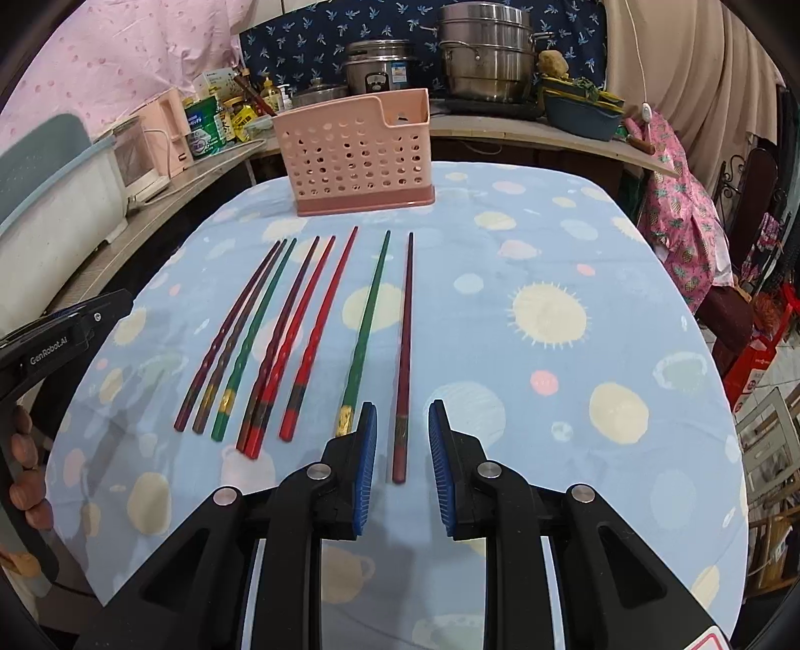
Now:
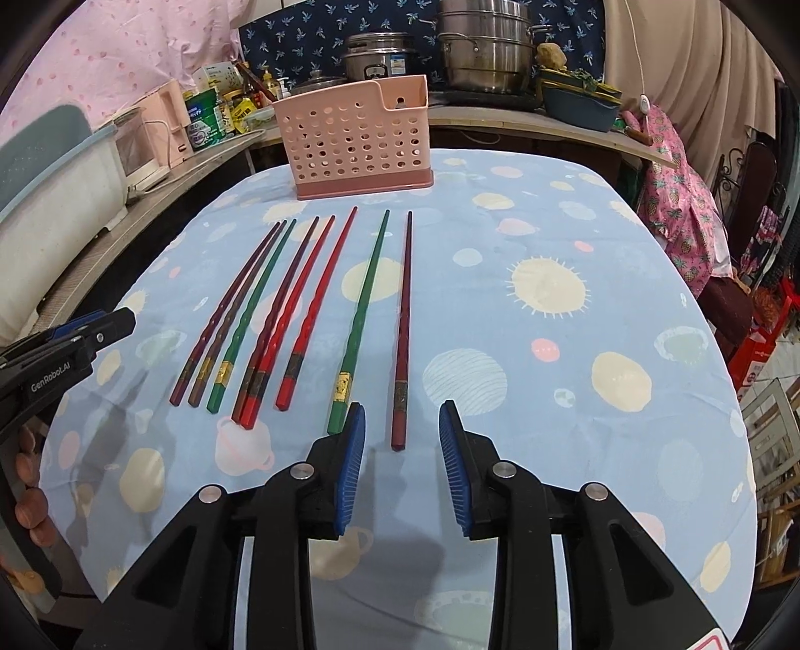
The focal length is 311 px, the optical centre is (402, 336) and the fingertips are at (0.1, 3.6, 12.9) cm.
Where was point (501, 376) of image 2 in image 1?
[500, 410]
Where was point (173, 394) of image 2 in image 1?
[177, 420]
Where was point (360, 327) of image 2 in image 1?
[361, 358]
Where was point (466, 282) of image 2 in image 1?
[467, 310]
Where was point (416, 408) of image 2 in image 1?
[416, 443]
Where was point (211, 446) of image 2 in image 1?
[217, 474]
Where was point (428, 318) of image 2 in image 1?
[429, 350]
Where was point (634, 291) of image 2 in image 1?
[634, 316]
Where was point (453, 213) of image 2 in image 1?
[455, 234]
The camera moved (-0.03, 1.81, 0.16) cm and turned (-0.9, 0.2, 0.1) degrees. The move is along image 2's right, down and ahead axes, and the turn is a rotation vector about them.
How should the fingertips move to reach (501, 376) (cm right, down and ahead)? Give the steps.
In image 1: (500, 410)
Lens distortion: too large to triangulate
Depth ≈ 17.6 cm
Right of the camera ≈ 5.9 cm
Down from the camera ≈ 2.4 cm
Offset = (right, down, depth) - fingertips = (5.9, 2.4, 17.6) - (0.1, 3.6, 12.9) = (5.8, -1.2, 4.7) cm
Between the fingers? no
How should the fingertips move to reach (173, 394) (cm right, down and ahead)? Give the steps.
In image 1: (177, 420)
Lens distortion: too large to triangulate
Depth ≈ 18.5 cm
Right of the camera ≈ -17.3 cm
Down from the camera ≈ 4.4 cm
Offset = (right, down, depth) - fingertips = (-17.3, 4.4, 18.5) - (0.1, 3.6, 12.9) = (-17.4, 0.8, 5.6) cm
Between the fingers? no
